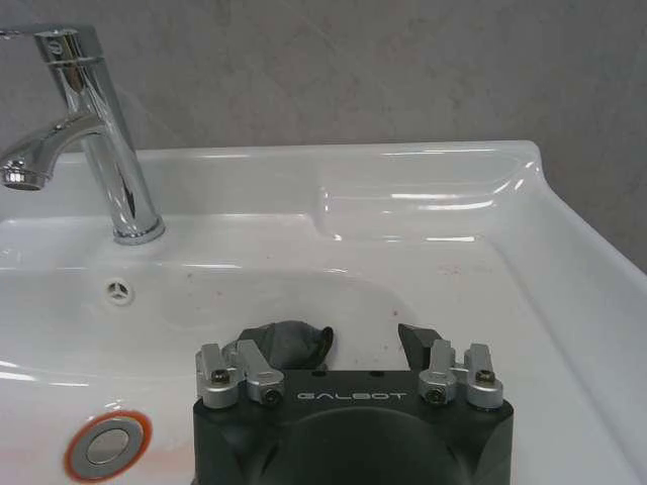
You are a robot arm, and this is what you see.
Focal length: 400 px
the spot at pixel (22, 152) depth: 0.255 m
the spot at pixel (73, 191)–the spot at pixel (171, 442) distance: 0.283 m
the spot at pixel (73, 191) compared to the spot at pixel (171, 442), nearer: the spot at pixel (171, 442)
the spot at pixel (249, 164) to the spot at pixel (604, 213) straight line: 0.400 m
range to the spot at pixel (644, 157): 0.408 m
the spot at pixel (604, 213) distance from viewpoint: 0.444 m
